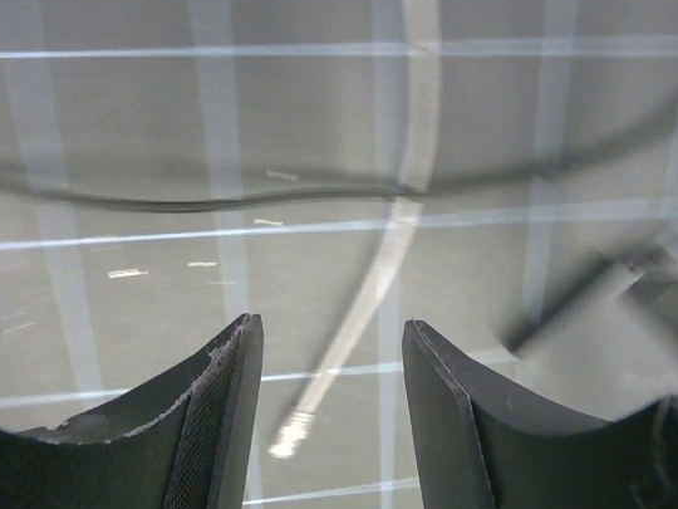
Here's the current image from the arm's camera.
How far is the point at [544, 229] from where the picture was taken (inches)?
13.7
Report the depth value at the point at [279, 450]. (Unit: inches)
14.5
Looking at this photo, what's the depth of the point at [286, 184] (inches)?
12.3
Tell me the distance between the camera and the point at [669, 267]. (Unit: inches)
14.6
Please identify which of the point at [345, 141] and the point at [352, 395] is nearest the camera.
point at [345, 141]
